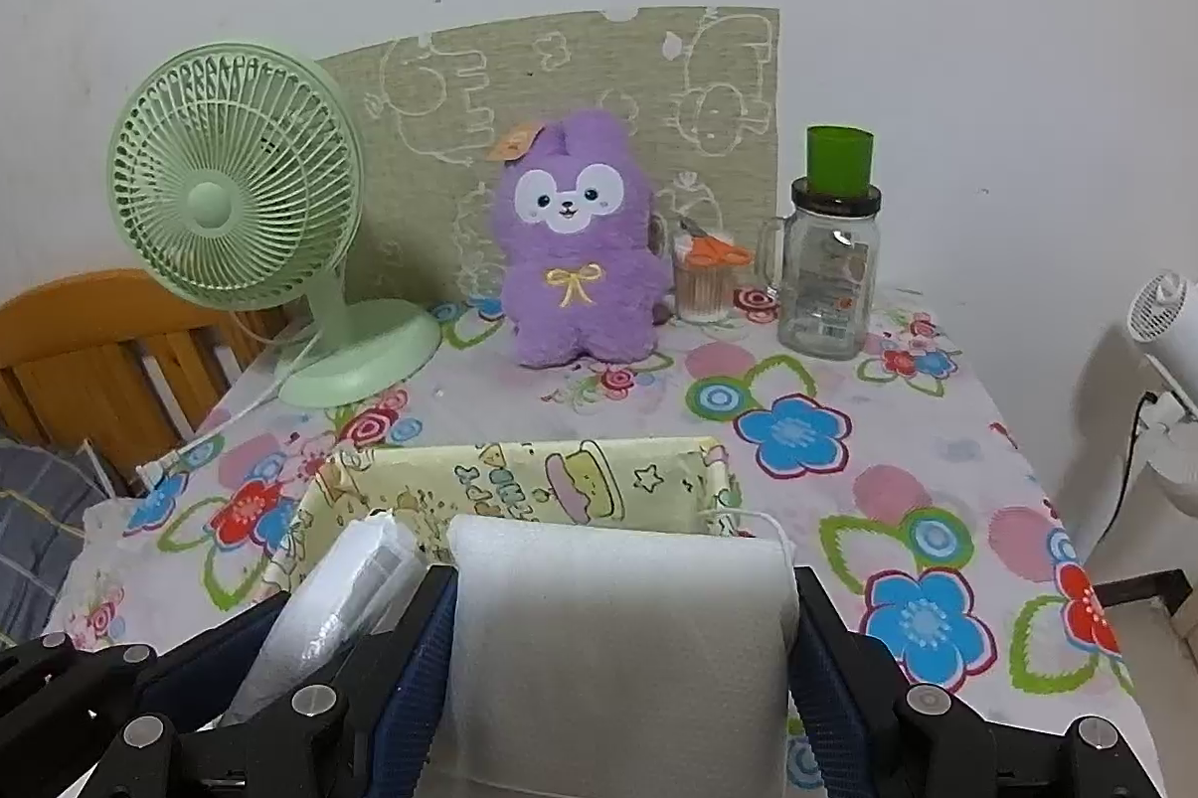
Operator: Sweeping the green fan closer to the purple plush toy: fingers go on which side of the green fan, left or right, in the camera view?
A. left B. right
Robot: A.
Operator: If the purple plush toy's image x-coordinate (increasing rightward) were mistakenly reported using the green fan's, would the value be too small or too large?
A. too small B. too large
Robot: A.
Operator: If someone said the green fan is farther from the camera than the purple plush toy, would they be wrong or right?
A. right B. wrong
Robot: B.
